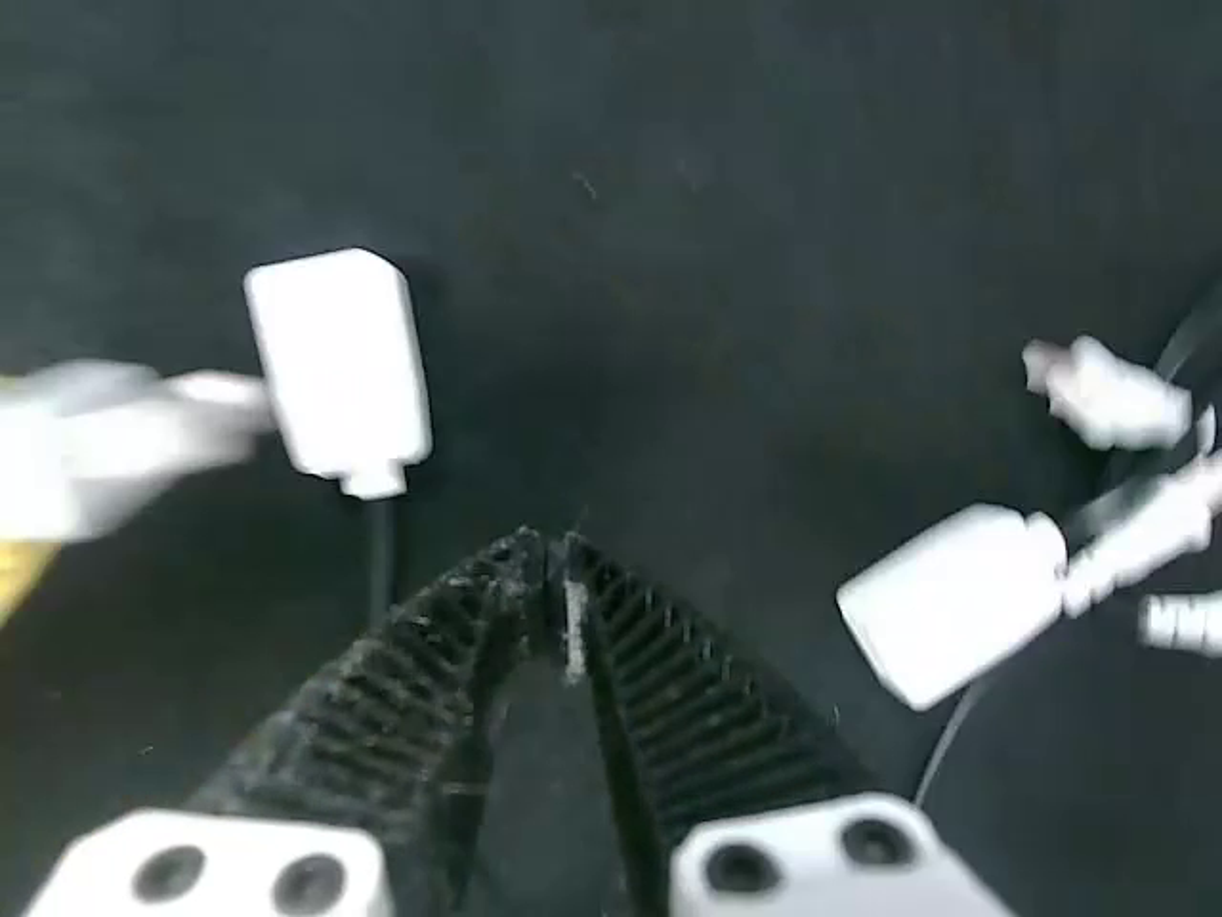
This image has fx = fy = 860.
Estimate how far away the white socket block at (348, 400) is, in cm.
20.5
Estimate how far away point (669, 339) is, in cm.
22.5
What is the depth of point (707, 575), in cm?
23.2
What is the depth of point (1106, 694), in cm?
24.7
